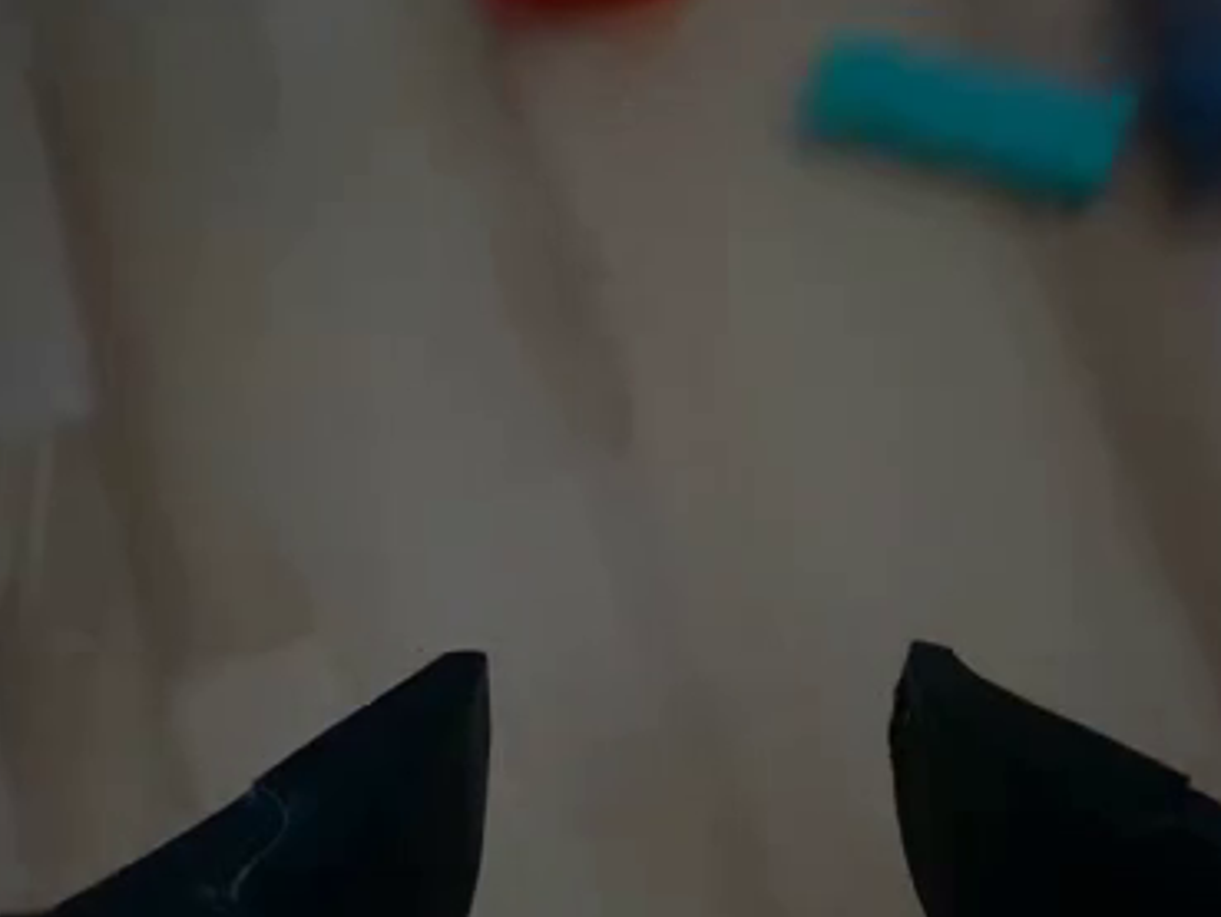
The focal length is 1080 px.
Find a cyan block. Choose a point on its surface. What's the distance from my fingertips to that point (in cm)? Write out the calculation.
Where the fingertips would meet: pixel (696, 693), depth ≈ 10.9 cm
Cyan block: pixel (964, 110), depth ≈ 27.0 cm
Ahead = object depth − fingertip depth = 27.0 − 10.9 = 16.1 cm
Right of the fingertips ≈ 8.4 cm
Down from the fingertips ≈ -12.0 cm
Distance = √(ahead² + right² + down²) = √(16.1² + 8.4² + (-12.0)²) = 21.8 cm
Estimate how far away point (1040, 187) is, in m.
0.27
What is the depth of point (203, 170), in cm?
30.6
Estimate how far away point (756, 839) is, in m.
0.26
